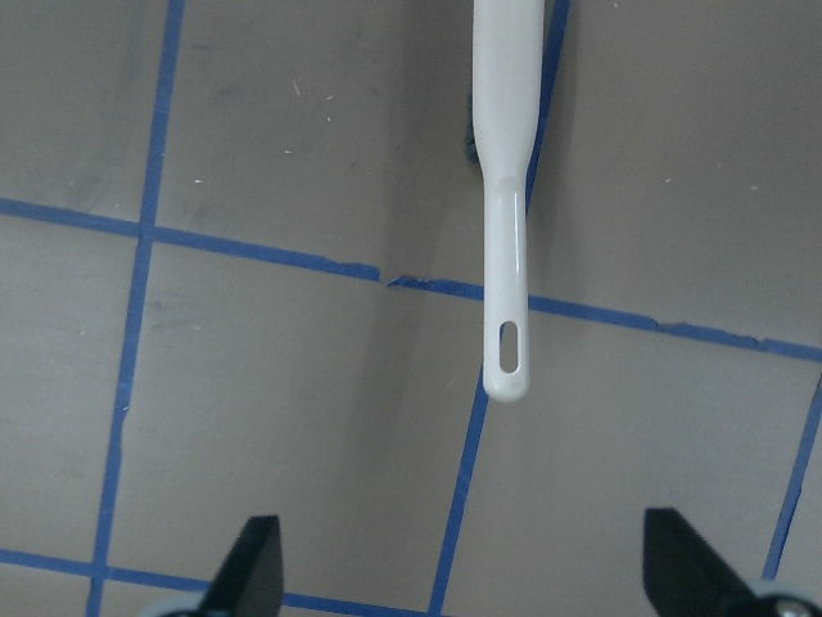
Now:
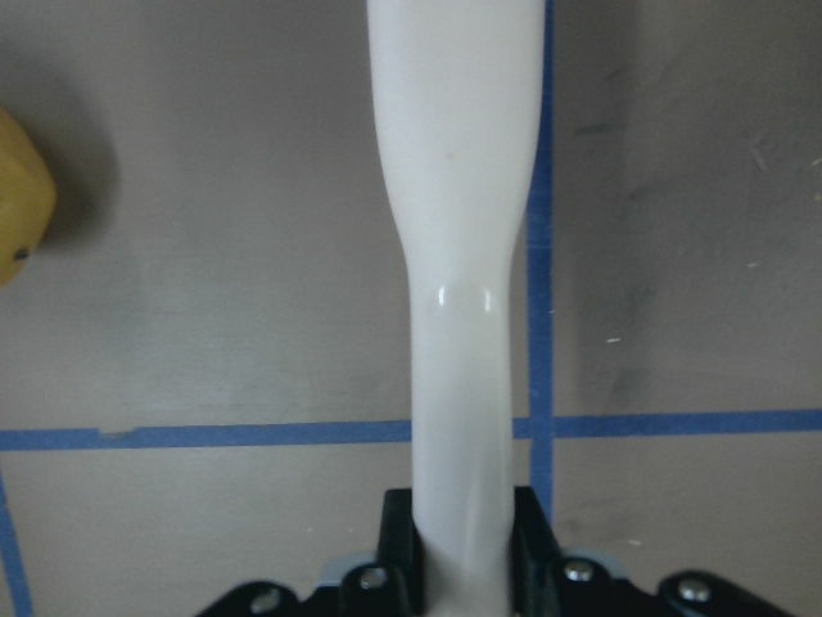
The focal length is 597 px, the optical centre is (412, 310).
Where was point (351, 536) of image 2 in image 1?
[7, 286]
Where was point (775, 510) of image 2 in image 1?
[292, 323]
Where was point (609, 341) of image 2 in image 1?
[196, 182]
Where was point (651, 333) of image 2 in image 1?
[222, 183]
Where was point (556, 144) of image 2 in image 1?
[177, 51]
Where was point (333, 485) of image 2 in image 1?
[2, 245]
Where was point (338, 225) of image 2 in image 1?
[36, 69]
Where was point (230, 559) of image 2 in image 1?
out of view
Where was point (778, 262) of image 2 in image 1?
[302, 155]
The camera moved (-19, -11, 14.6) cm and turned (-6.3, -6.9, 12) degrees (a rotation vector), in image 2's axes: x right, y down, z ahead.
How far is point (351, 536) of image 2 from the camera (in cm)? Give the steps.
Same point in image 1: (7, 286)
Lens distortion: small
Corrected for the turn = (7, 286) rotated by (6.3, 6.9, -12) degrees = (100, 296)
Shift in x = 100 - 351 = -251 px
Pixels from centre = 100 - 412 = -312 px
Depth = (focal length × move right - pixels from centre × move ahead) / shift = (597 × (-19) - (-312) × 14.6) / (-251) = (-11343 - (-4555.2)) / (-251) = -6787.8 / (-251) = 27.0 cm
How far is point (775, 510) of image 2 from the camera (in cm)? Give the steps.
Same point in image 1: (292, 323)
Lens distortion: small
Corrected for the turn = (292, 323) rotated by (6.3, 6.9, -12) degrees = (363, 275)
Shift in x = 363 - 775 = -412 px
Pixels from centre = 363 - 412 = -49 px
Depth = (focal length × move right - pixels from centre × move ahead) / shift = (597 × (-19) - (-49) × 14.6) / (-412) = (-11343 - (-715.4)) / (-412) = -10627.6 / (-412) = 25.8 cm
